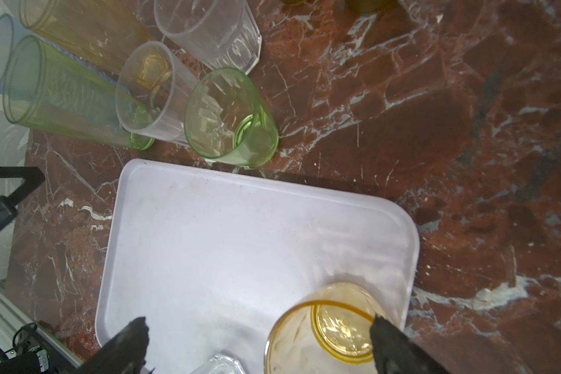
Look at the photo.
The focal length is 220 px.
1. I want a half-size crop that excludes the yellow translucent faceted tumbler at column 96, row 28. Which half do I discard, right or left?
Left.
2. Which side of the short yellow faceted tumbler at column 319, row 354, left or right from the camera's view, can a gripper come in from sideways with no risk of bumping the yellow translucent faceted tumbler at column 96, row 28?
Right.
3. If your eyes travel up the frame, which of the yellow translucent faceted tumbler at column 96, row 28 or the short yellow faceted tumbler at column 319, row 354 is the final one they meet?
The yellow translucent faceted tumbler.
